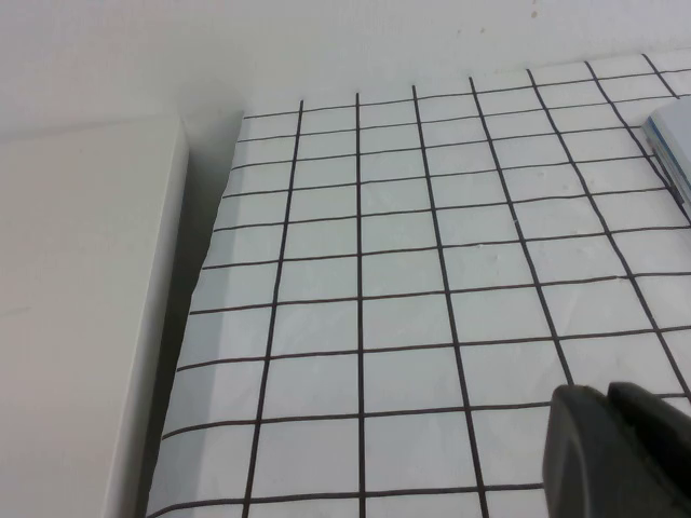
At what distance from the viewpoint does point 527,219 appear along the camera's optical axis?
0.407 m

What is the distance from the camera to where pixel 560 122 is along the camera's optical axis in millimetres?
492

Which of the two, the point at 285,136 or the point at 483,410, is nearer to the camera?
the point at 483,410

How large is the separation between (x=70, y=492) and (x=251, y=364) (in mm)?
100

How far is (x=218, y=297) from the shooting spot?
0.383 m

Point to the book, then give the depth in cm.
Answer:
(675,141), 45.1 cm

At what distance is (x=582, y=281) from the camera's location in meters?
0.361

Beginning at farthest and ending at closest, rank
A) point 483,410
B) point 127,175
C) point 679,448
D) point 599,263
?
point 127,175, point 599,263, point 483,410, point 679,448

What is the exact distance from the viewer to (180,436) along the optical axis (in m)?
0.311

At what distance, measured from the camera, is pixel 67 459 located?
12.05 inches

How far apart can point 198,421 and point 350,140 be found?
0.268m

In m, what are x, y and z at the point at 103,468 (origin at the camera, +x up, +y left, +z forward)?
(-0.092, 0.109, 0.300)

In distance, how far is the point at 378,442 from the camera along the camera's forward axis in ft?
0.970

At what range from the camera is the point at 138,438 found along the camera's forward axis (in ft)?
1.082

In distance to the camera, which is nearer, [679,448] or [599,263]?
[679,448]

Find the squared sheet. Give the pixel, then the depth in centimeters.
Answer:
[378,271], 38.5 centimeters

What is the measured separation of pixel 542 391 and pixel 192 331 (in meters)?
0.187

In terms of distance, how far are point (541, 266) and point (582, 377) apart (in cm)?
8.2

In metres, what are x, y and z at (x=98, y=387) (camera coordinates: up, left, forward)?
(-0.062, 0.125, 0.339)
